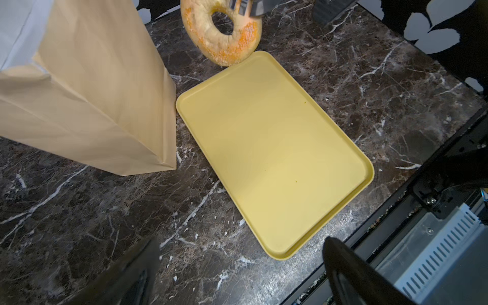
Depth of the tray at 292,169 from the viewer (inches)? Somewhere near 14in.
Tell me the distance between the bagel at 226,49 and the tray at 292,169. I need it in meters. It comes to 0.25m.
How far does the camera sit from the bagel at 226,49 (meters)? 0.18m.
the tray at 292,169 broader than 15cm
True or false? true
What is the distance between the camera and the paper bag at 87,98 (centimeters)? Roughly 15cm from the viewpoint.
